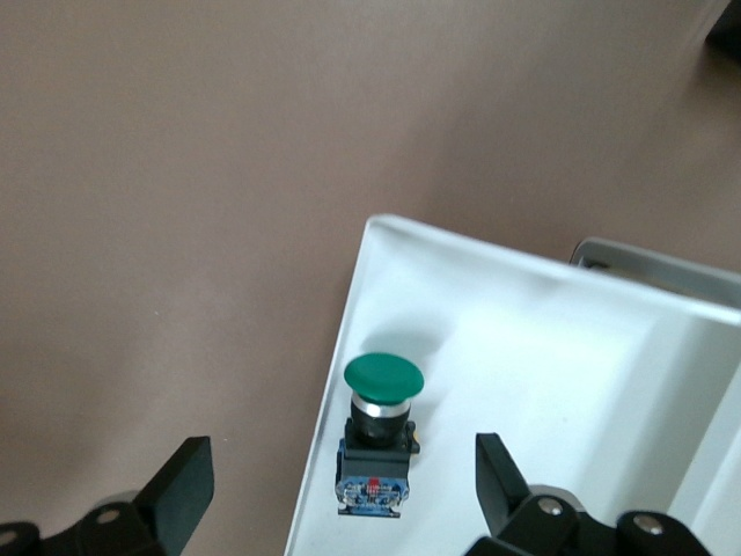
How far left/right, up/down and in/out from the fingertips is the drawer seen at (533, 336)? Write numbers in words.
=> right by four inches, up by one inch and forward by three inches
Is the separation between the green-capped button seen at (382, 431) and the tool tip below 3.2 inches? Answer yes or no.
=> yes
